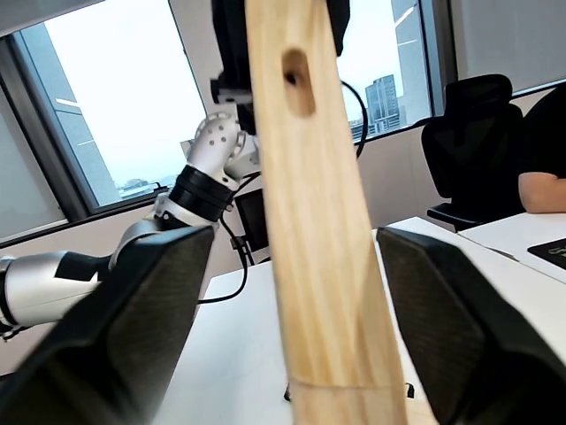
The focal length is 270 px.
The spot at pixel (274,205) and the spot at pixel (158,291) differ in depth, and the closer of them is the spot at pixel (158,291).
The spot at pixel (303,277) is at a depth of 8 cm.
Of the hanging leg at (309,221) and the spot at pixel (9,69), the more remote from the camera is the spot at pixel (9,69).
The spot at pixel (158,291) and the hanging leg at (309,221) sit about 5 cm from each other.
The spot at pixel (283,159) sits 9 cm from the camera.
